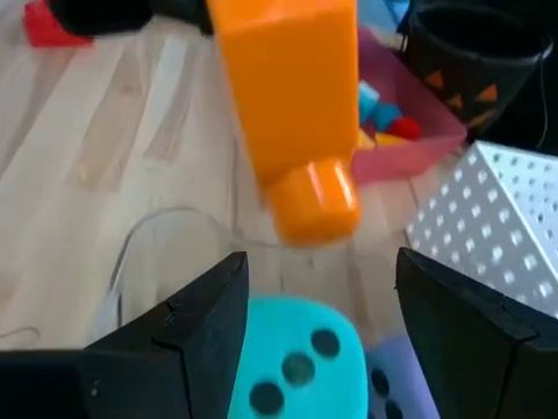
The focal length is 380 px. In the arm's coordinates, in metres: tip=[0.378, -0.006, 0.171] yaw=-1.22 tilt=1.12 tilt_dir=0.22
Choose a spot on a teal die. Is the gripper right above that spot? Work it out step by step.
Teal die: at (300, 382)
Going straight down, the gripper lands at: (263, 383)
Offset right in the image ~ 0.019 m
Offset up in the image ~ 0.003 m
Image right, in the arm's axes = (cos(yaw), sin(yaw)) = (cos(-1.22), sin(-1.22)) = (0.344, -0.939)
Image up, in the arm's axes = (-sin(yaw), cos(yaw)) = (0.939, 0.344)
Move = offset right * image right + offset up * image up = 0.019 * (0.344, -0.939) + 0.003 * (0.939, 0.344) = (0.009, -0.017) m
Goal = tip + move = (0.378, -0.006) + (0.009, -0.017) = (0.387, -0.023) m
Length of the move = sqrt(0.009**2 + (-0.017)**2) = 0.019 m
Lined up (within 0.02 m)? 0.019 < 0.02, so yes
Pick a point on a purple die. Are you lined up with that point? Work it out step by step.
Purple die: at (401, 399)
Going straight down, the gripper lands at: (263, 383)
Offset right in the image ~ 0.082 m
Offset up in the image ~ 0.003 m
Image right, in the arm's axes = (cos(yaw), sin(yaw)) = (cos(-1.22), sin(-1.22)) = (0.344, -0.939)
Image up, in the arm's axes = (-sin(yaw), cos(yaw)) = (0.939, 0.344)
Move = offset right * image right + offset up * image up = 0.082 * (0.344, -0.939) + 0.003 * (0.939, 0.344) = (0.031, -0.076) m
Goal = tip + move = (0.378, -0.006) + (0.031, -0.076) = (0.409, -0.082) m
Length of the move = sqrt(0.031**2 + (-0.076)**2) = 0.082 m
Lined up (within 0.02 m)? 0.082 >= 0.02, so no
